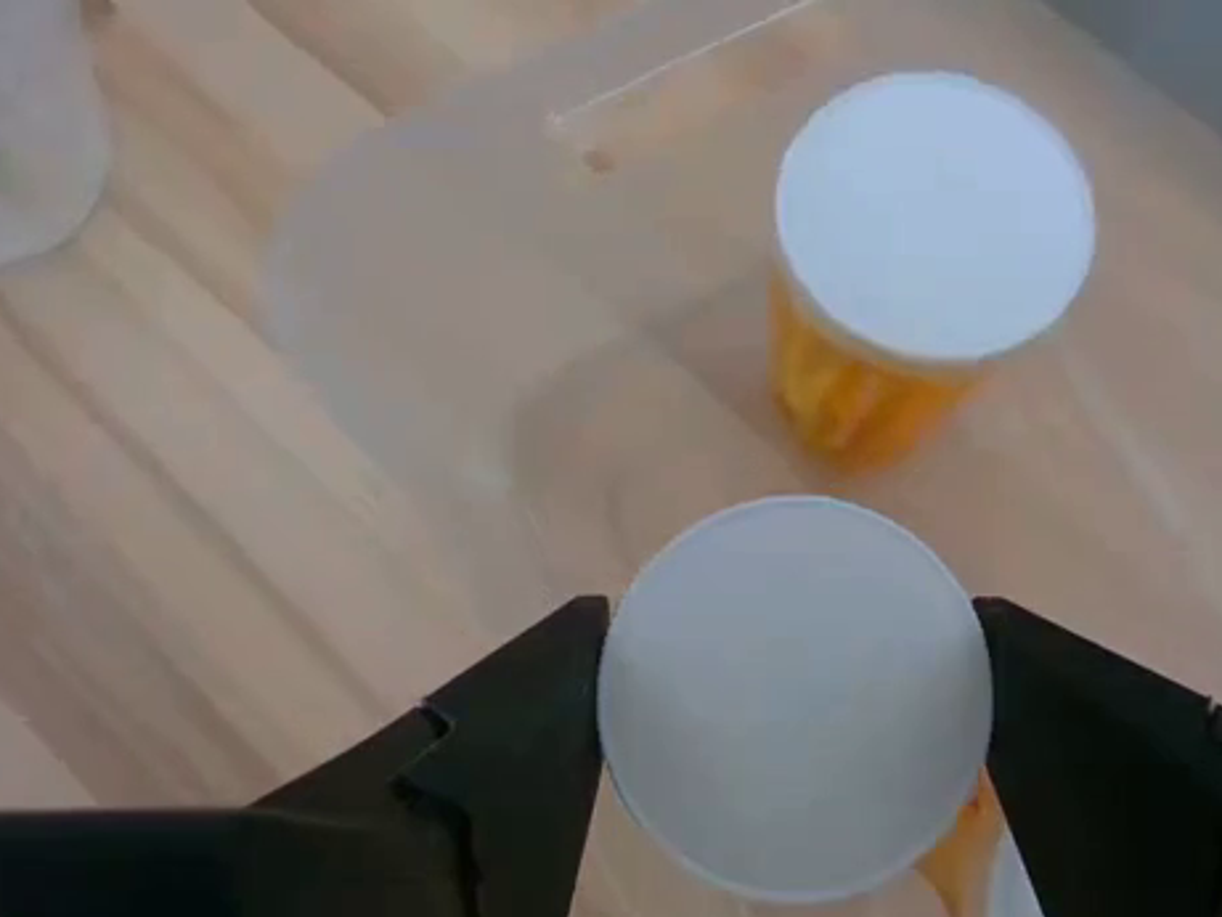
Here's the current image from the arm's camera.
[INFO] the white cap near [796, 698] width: 0.04 m
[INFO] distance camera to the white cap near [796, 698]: 0.09 m
